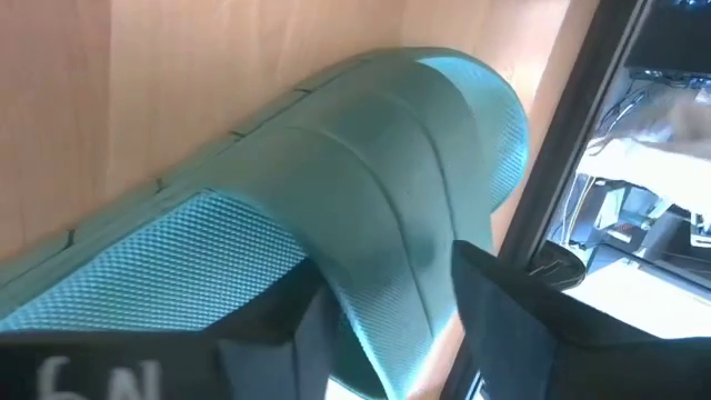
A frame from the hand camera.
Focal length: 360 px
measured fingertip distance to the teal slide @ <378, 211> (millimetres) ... 20
